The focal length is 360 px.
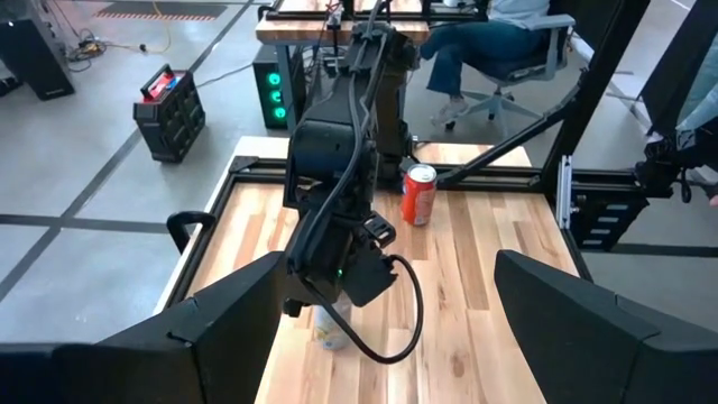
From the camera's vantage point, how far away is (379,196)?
0.836 m

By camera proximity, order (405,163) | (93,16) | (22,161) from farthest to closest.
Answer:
(93,16) → (22,161) → (405,163)

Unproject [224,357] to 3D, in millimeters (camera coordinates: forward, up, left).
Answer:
(69, -29, 26)

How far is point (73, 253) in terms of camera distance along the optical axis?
70.62 inches

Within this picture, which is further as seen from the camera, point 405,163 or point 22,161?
point 22,161

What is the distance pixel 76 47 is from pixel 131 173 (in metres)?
2.215

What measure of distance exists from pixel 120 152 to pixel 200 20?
2.477 m

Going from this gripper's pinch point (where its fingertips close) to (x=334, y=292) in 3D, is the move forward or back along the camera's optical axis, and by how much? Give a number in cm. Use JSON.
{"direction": "forward", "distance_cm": 22.7}

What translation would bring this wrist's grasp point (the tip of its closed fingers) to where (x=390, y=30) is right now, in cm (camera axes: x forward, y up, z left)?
(31.6, 22.4, -2.5)

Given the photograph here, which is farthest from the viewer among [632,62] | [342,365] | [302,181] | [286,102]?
[632,62]

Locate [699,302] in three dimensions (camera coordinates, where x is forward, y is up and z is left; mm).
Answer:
(1617, -437, -1520)

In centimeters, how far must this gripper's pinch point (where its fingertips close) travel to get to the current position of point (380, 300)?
56.0

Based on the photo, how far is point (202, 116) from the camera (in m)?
2.573

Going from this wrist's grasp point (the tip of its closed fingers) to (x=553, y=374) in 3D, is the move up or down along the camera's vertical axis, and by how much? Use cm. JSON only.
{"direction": "down", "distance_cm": 1.9}

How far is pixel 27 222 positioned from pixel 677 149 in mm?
2747

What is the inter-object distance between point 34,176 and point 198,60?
1.744 metres

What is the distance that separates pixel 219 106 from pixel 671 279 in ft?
9.886

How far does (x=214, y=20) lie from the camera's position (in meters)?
4.134

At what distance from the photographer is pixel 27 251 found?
70.80 inches

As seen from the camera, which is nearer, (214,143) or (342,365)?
(342,365)

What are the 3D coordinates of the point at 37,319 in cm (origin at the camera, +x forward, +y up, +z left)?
(154.3, -49.0, 139.0)

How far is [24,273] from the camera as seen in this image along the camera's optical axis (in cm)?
171.1

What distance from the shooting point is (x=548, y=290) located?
81 millimetres

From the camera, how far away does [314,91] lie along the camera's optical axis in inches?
98.28

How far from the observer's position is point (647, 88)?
2670 millimetres

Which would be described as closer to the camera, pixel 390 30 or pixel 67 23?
pixel 390 30

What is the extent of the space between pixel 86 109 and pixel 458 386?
3.347 metres
